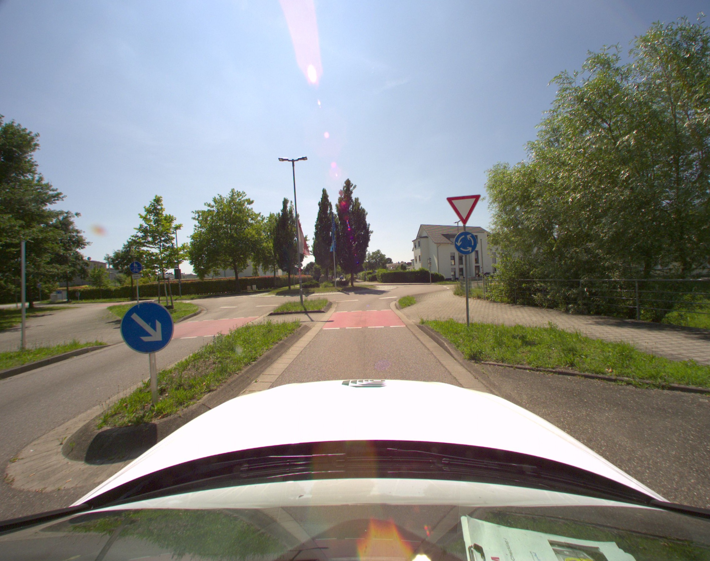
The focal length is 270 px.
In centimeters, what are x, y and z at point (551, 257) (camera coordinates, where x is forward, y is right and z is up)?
(982, 707, 77)

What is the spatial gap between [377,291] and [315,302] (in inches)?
429

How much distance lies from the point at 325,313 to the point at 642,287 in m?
10.4

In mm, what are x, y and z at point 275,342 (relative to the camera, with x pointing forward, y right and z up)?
(5946, -1880, -1399)

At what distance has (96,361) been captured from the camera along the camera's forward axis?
6.09 m

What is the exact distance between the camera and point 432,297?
1627 cm

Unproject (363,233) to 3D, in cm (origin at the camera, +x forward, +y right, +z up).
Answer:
(2781, 39, 469)

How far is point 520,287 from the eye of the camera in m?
11.0

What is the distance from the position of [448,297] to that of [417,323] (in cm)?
706

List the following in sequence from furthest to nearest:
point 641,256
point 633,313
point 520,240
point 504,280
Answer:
point 504,280
point 520,240
point 633,313
point 641,256

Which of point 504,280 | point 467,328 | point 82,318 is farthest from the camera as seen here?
point 82,318

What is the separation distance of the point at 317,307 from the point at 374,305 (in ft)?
10.7

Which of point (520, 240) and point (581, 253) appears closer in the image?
point (581, 253)

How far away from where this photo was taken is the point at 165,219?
17704 mm

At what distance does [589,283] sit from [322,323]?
8.58 metres

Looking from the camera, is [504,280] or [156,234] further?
[156,234]

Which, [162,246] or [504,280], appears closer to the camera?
[504,280]

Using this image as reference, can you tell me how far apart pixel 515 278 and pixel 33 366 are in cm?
1477

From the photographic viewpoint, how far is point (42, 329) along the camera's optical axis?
509 inches

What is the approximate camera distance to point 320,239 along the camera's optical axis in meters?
34.1

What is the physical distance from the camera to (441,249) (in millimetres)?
47507

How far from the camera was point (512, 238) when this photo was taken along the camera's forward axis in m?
10.00

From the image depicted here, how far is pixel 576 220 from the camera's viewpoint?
7229 mm
